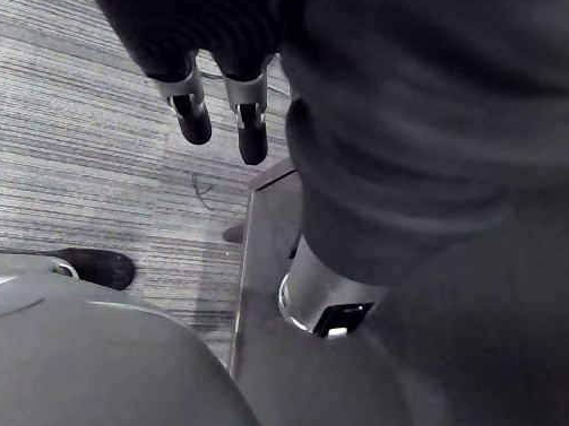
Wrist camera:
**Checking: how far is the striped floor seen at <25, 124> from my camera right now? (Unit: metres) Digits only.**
0.490

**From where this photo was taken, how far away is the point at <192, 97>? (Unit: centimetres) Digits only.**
13.8

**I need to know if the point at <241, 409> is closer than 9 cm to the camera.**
nope

